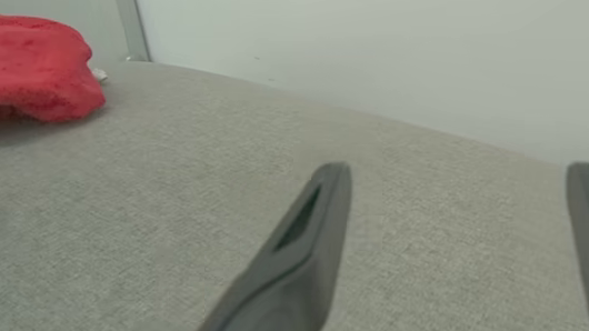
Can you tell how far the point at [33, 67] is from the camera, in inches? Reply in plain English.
The distance between the lens and the point at [33, 67] is 17.9 in.
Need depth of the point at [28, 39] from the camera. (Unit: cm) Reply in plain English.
The camera is separated from the point at [28, 39] by 46.4 cm.
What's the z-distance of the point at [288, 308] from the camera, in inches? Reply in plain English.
In camera coordinates, the point at [288, 308] has a depth of 3.3 in.
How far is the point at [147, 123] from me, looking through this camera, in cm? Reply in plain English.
The distance between the lens and the point at [147, 123] is 45.9 cm.
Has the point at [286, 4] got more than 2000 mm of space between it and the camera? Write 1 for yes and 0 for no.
0
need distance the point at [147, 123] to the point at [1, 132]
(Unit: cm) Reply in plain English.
Straight-line distance, the point at [147, 123] to the point at [1, 132]: 10.4 cm.
